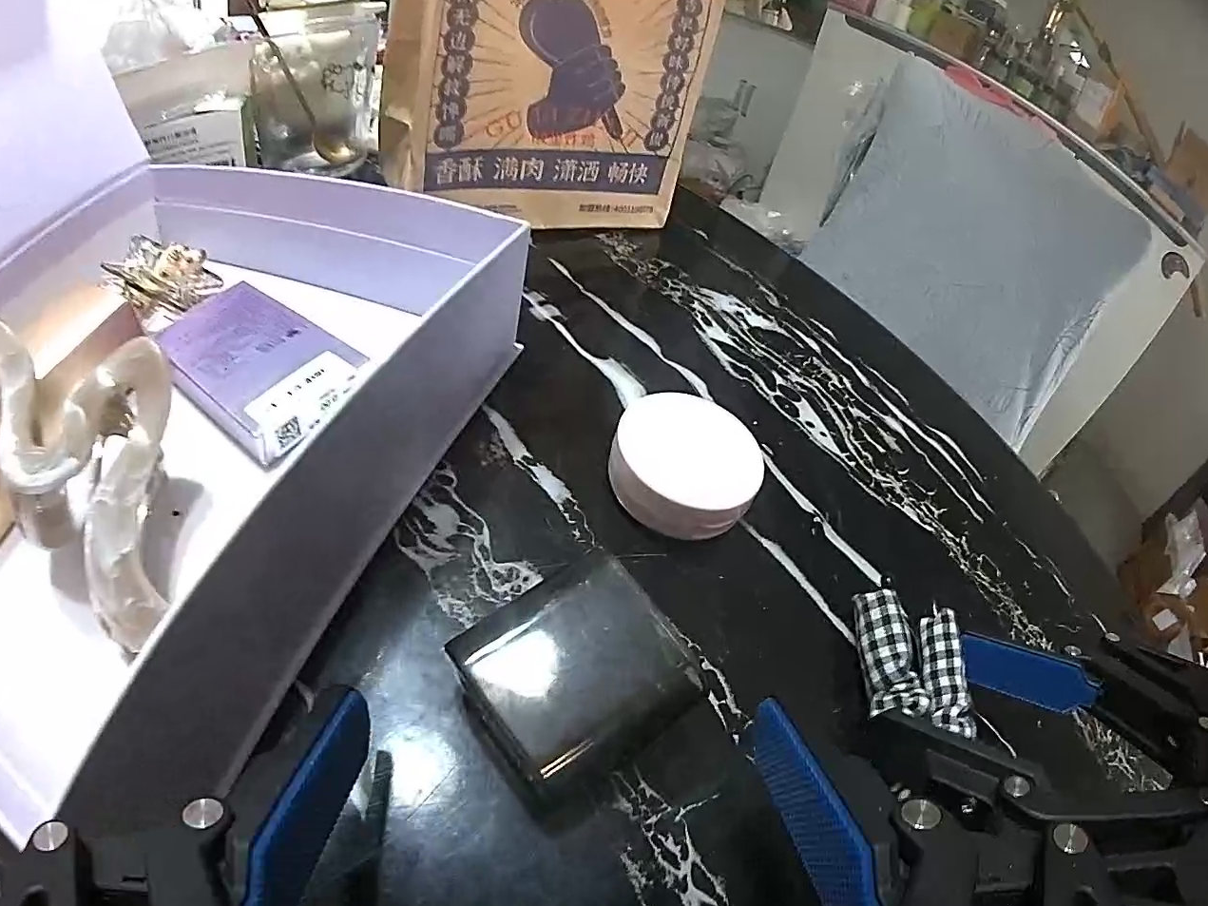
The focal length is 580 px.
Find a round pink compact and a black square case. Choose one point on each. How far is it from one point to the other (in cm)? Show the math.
Round pink compact: at (687, 465), depth ≈ 17.5 cm
Black square case: at (582, 682), depth ≈ 11.8 cm
Offset in the image plane ≈ 6.2 cm
Depth offset = 17.5 − 11.8 = 5.7 cm
Straight-line distance = √(offset in the image plane² + depth offset²) = √(6.2² + 5.7²) = 8.4 cm
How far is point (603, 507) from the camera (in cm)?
18.8
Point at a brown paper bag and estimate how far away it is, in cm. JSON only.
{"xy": [559, 53], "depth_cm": 20.3}
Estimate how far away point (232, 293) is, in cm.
19.8
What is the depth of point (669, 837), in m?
0.133
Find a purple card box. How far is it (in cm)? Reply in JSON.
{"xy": [265, 362], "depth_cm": 17.7}
